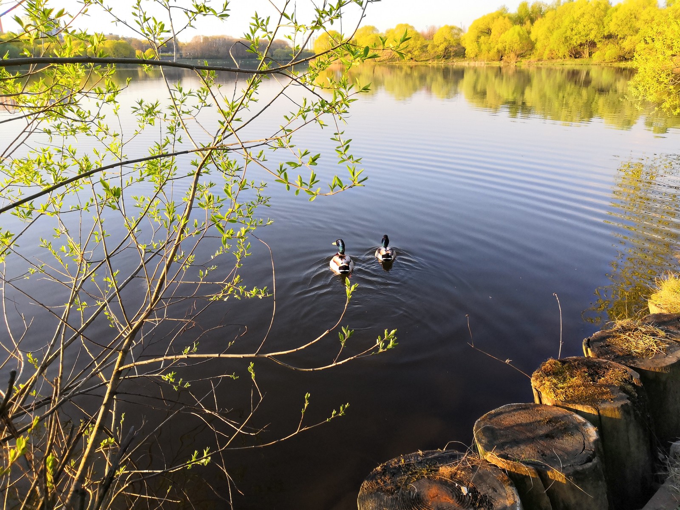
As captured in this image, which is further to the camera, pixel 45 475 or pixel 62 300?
pixel 62 300

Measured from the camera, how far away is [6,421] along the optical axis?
2.14 metres

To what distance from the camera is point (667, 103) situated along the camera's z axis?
18.8 m

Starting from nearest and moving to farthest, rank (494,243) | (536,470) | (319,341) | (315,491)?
(536,470)
(315,491)
(319,341)
(494,243)

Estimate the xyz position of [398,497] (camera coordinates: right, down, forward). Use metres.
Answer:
(0.49, 2.03, 3.38)

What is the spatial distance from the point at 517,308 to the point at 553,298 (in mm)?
928

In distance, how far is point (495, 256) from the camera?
10375 mm

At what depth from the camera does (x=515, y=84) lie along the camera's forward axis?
4731 centimetres

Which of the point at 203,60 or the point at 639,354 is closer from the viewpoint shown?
the point at 203,60

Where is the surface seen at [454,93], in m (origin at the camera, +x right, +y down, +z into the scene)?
(11.92, -16.72, 41.78)

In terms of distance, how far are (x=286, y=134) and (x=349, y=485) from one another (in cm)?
432

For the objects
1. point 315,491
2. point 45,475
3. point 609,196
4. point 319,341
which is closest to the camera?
point 45,475

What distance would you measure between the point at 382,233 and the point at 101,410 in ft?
31.9

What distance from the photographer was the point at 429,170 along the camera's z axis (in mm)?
16797

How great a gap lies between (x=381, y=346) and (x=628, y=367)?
10.9 ft

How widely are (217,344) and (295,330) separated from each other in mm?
1439

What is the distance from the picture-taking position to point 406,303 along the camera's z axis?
8516 millimetres

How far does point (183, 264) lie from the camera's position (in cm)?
394

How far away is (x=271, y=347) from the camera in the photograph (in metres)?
7.27

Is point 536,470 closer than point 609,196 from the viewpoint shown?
Yes

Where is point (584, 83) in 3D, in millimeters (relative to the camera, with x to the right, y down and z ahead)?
(27143, -19031, 44719)

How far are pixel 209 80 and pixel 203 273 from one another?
2.94 meters

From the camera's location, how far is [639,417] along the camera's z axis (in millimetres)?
4246
